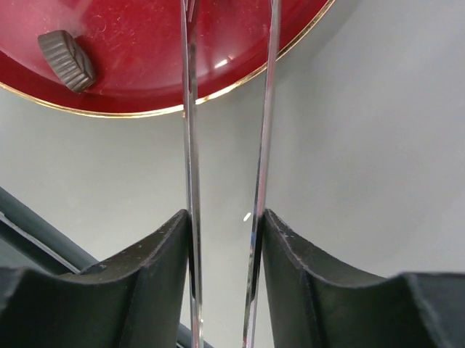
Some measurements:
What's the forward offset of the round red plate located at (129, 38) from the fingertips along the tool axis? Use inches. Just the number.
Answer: 3.9
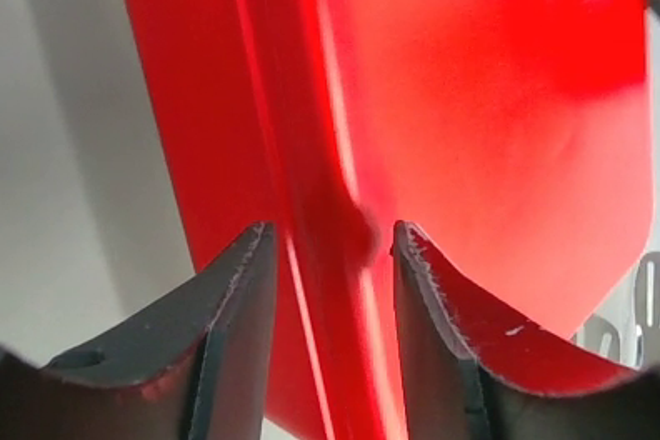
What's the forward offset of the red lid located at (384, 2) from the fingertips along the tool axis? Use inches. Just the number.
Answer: 1.6
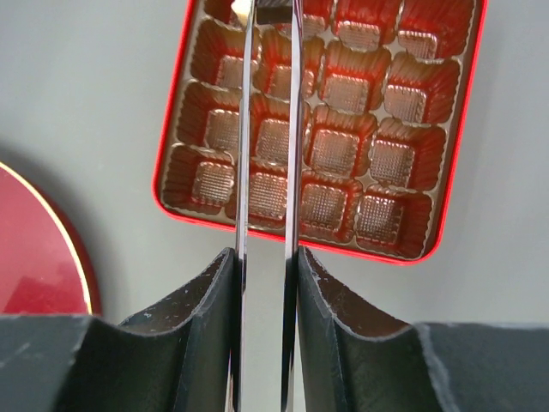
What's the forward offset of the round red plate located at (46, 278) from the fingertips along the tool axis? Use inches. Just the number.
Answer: 2.1
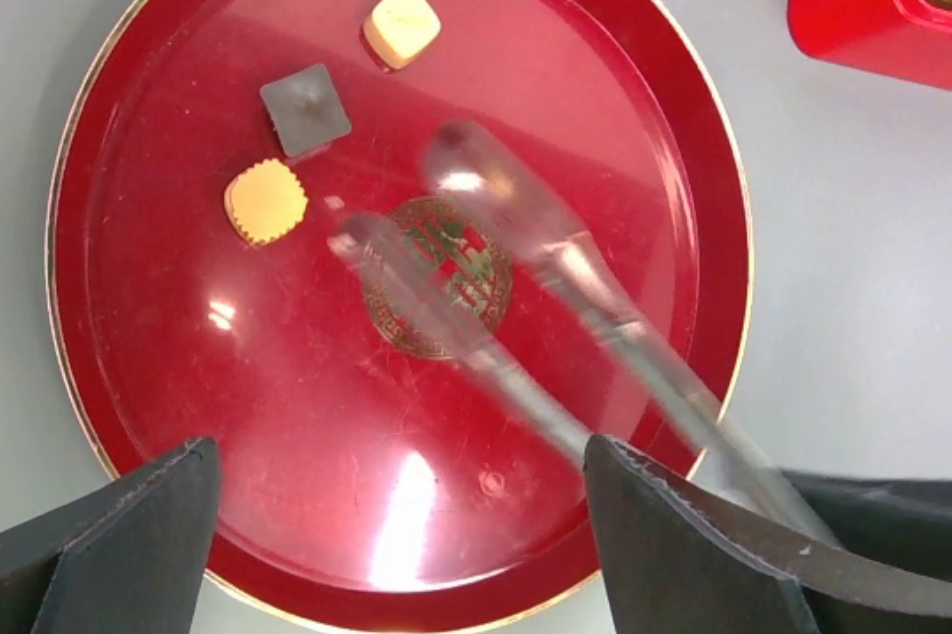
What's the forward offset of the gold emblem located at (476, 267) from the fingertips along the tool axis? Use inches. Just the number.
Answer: 5.8
